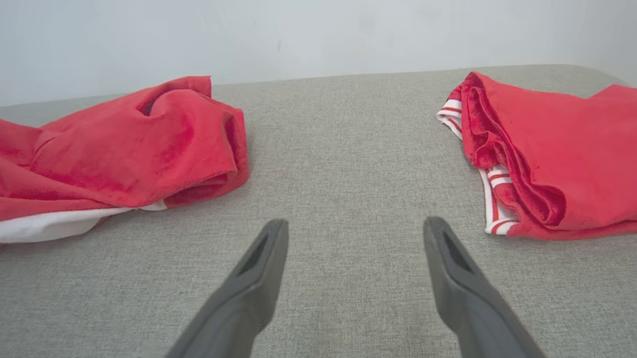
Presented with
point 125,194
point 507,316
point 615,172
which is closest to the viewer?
point 507,316

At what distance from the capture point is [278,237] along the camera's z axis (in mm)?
103

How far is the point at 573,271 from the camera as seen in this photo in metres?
0.174

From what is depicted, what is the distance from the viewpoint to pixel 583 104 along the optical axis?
247 millimetres

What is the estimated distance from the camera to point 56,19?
61.6 cm

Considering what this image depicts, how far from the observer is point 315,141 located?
0.308 metres

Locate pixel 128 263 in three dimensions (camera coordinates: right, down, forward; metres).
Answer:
(-0.123, 0.055, 0.231)

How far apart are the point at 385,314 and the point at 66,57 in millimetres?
721

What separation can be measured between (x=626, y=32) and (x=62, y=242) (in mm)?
794

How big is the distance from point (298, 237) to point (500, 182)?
14.5cm

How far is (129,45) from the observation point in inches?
24.70

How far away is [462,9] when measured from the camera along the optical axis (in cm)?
53.0

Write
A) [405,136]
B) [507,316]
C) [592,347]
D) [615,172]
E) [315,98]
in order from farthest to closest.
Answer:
[315,98]
[405,136]
[615,172]
[592,347]
[507,316]

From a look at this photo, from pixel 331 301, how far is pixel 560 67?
456 millimetres

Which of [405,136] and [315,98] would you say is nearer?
[405,136]

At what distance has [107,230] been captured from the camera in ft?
0.839

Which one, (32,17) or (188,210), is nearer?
(188,210)

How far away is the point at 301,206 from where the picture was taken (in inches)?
9.70

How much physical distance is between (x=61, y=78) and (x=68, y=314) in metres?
0.613

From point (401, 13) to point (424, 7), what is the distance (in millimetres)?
36

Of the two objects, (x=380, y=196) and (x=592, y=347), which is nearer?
(x=592, y=347)

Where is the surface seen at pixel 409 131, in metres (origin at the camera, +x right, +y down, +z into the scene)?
(0.083, -0.044, 0.303)

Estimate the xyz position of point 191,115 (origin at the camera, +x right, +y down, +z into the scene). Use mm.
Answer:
(-83, -41, 244)
